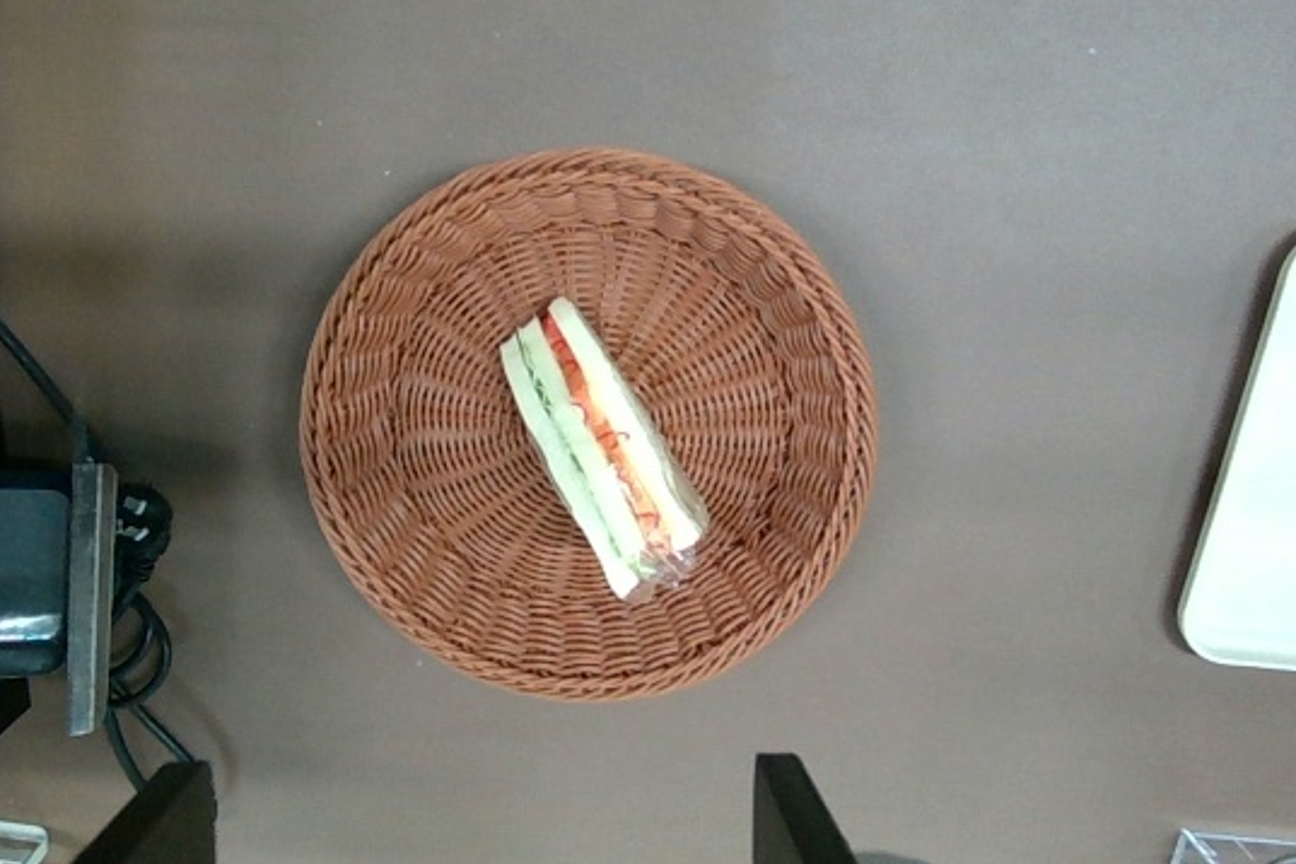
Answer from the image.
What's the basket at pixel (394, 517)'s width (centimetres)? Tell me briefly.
To fit around the basket at pixel (394, 517), the fingers should spread 29.1 cm.
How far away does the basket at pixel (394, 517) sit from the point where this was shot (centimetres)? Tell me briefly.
The distance between the lens and the basket at pixel (394, 517) is 51.6 cm.
